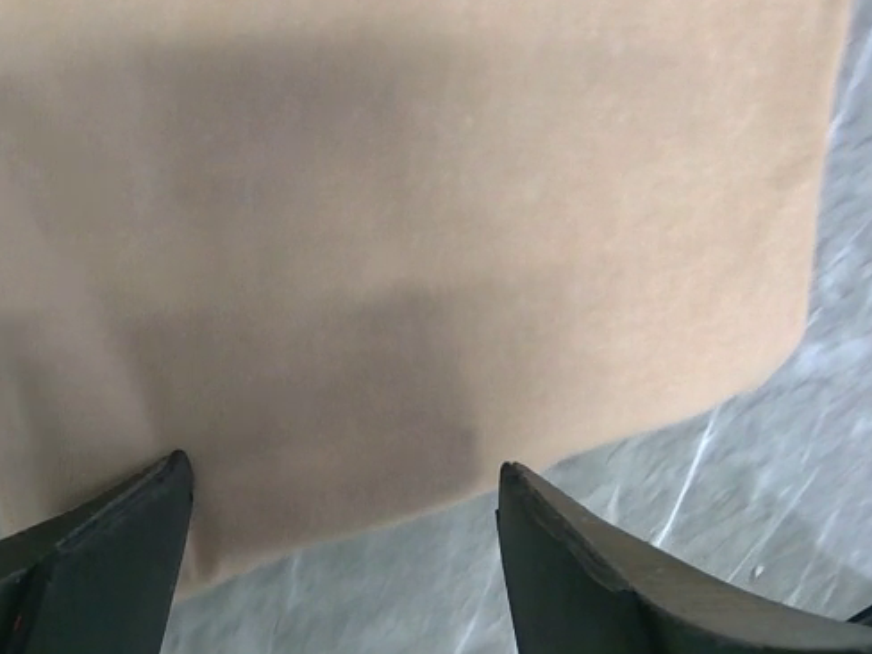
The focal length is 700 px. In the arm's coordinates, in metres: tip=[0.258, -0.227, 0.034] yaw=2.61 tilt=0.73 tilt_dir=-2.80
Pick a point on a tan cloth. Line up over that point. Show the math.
Tan cloth: pixel (358, 231)
Going straight down, the gripper lands at: (302, 442)
Offset right in the picture ≈ 0.015 m
Offset up in the picture ≈ 0.048 m
Picture right, in the arm's axes = (cos(yaw), sin(yaw)) = (cos(2.61), sin(2.61)) = (-0.862, 0.507)
Picture up, in the arm's axes = (-sin(yaw), cos(yaw)) = (-0.507, -0.862)
Move = offset right × picture right + offset up × picture up = 0.015 × (-0.862, 0.507) + 0.048 × (-0.507, -0.862) = (-0.037, -0.034) m
Target = tip + move = (0.258, -0.227) + (-0.037, -0.034) = (0.221, -0.261) m
Distance to move = √((-0.037)² + (-0.034)²) = 0.050 m
Already lined up (within 0.02 m)? 0.050 ≥ 0.02, so no
